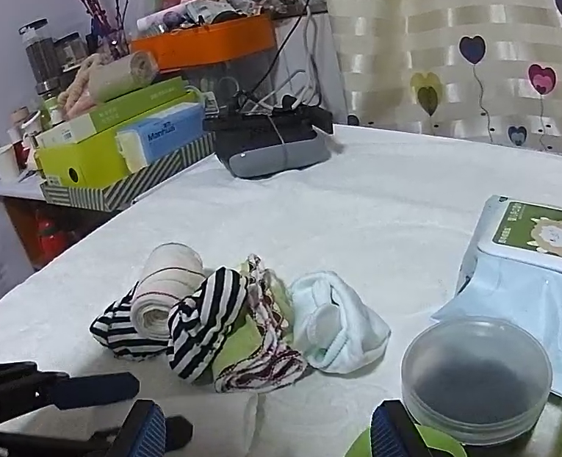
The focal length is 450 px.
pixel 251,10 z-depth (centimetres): 86
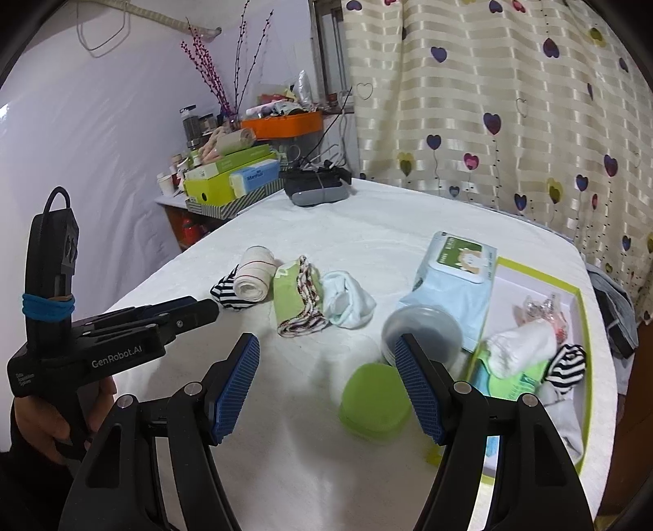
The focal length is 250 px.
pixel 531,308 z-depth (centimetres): 21
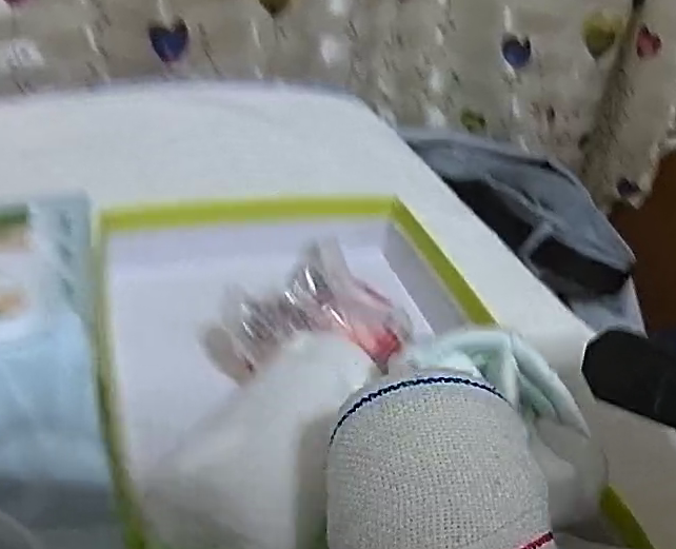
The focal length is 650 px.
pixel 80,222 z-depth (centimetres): 24
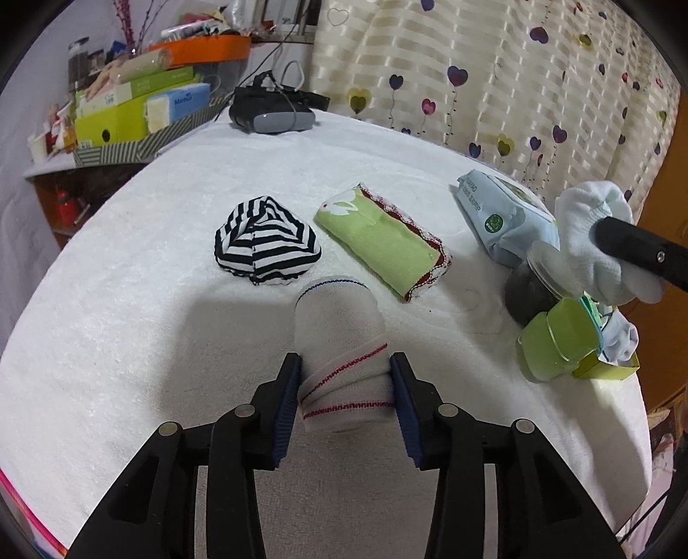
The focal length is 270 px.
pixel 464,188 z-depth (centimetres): 31
